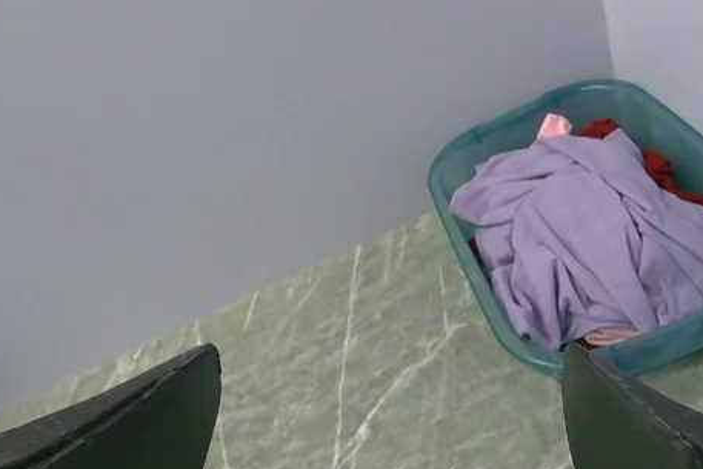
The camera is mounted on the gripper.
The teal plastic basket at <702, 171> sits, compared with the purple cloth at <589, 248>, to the right in the photo.
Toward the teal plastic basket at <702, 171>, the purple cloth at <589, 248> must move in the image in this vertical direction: up.
